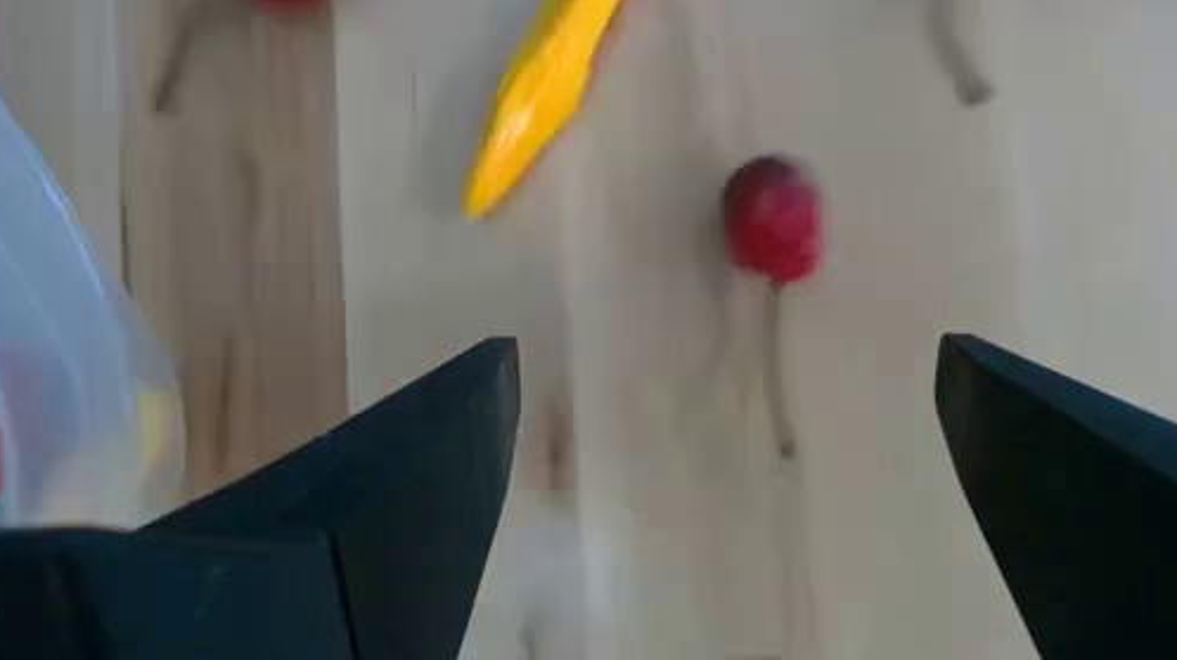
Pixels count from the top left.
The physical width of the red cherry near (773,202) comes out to 0.7 inches.
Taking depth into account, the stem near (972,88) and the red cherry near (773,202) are 2.0 inches apart.
